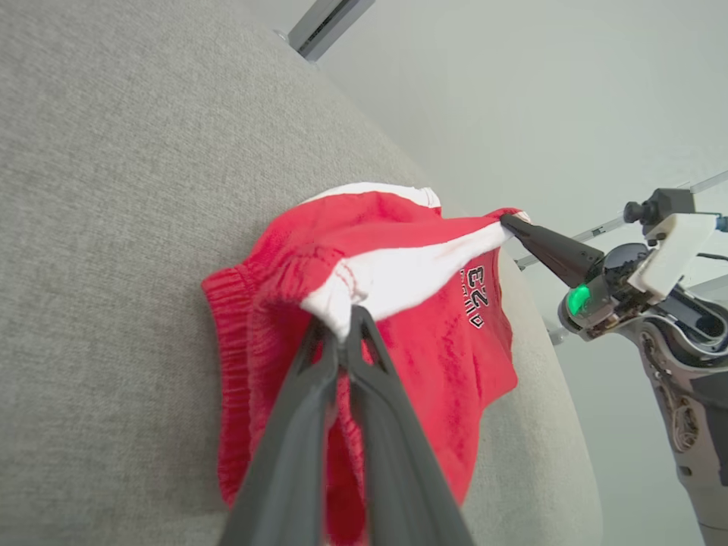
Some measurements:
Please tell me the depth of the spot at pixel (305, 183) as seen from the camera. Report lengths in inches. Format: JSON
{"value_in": 9.4}
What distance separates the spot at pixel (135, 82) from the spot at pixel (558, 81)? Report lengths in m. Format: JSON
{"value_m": 0.831}
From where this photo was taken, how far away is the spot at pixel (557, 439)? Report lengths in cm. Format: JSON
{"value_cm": 45.8}
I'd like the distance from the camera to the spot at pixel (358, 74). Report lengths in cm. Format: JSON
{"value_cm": 70.4}
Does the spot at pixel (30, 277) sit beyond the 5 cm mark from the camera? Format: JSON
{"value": true}
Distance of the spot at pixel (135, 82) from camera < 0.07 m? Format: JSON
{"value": false}
